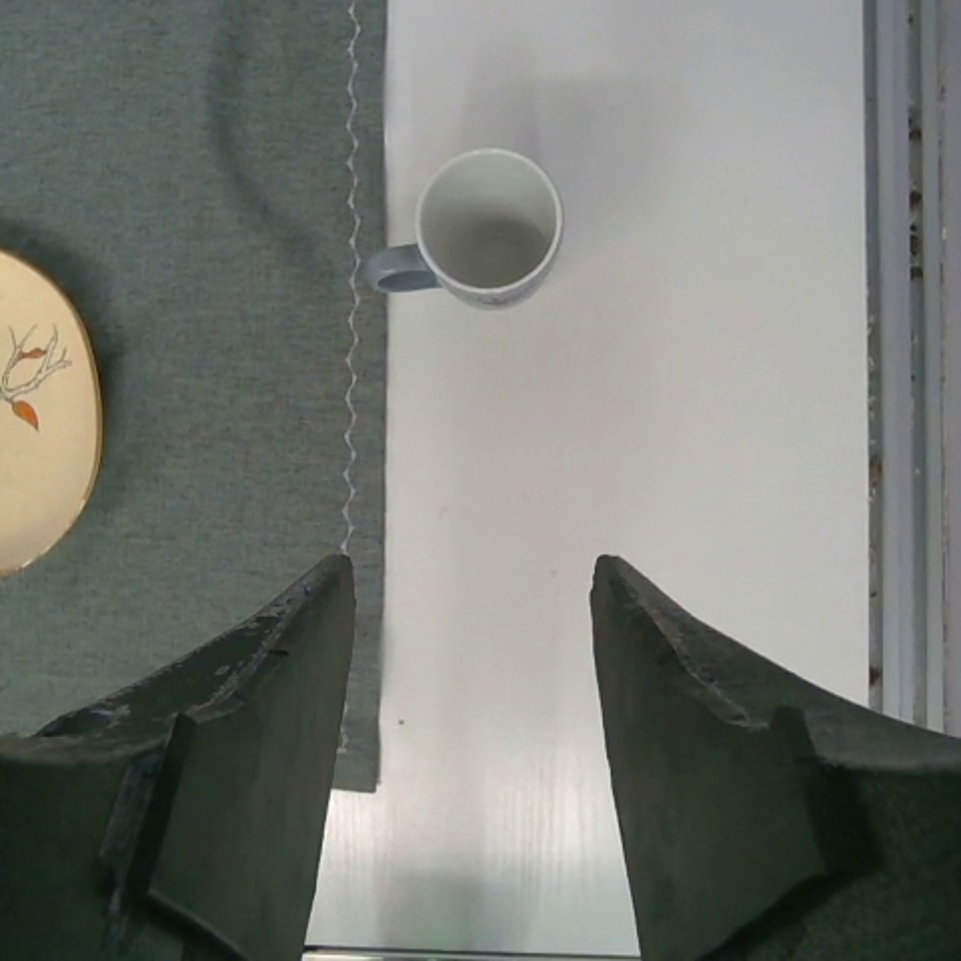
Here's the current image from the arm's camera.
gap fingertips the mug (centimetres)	30.6
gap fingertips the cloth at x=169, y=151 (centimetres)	41.6
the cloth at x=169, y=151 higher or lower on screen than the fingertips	higher
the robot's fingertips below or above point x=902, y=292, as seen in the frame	below
